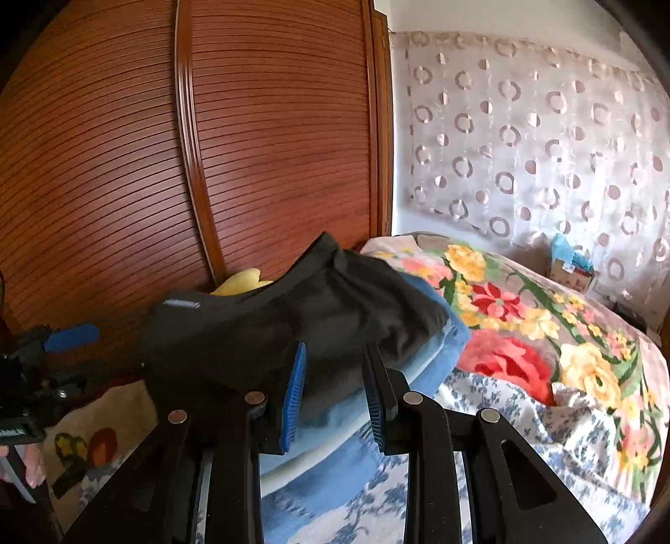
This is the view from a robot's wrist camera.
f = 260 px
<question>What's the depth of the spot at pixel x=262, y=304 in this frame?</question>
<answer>19.2cm</answer>
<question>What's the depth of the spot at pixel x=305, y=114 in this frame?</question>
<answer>69.2cm</answer>
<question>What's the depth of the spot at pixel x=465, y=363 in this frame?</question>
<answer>55.3cm</answer>
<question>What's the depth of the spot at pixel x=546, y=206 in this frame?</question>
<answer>114.1cm</answer>
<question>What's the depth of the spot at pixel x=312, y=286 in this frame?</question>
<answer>20.7cm</answer>
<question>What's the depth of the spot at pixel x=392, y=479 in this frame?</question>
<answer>18.1cm</answer>
